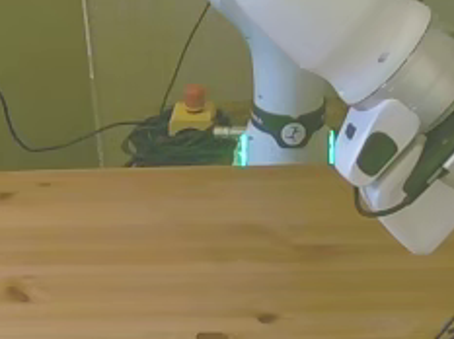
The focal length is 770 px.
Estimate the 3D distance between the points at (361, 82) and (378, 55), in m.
0.022
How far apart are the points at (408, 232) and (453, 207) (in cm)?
3.7
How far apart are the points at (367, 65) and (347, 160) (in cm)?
7.6
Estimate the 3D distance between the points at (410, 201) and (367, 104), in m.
0.087
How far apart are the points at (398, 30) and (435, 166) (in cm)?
11.1
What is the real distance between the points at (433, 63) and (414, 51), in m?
0.015
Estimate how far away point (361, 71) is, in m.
0.529
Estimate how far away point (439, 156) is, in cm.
56.9
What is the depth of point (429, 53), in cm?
52.0
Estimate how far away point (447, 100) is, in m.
0.527
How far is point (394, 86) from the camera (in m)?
0.526
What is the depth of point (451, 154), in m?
0.568
